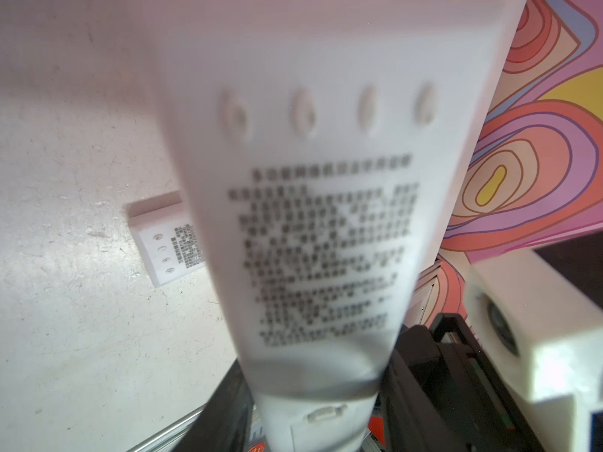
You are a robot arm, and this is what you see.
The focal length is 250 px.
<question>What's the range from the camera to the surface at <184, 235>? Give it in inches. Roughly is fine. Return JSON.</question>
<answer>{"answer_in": 7}</answer>
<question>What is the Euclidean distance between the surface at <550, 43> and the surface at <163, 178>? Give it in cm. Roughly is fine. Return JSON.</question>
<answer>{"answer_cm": 71}</answer>
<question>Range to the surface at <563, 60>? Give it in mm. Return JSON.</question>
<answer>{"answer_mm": 449}</answer>
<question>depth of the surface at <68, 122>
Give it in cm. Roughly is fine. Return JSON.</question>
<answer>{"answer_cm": 14}</answer>
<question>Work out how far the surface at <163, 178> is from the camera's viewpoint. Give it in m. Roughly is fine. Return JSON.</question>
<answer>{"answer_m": 0.17}</answer>
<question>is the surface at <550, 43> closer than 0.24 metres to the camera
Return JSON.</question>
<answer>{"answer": false}</answer>
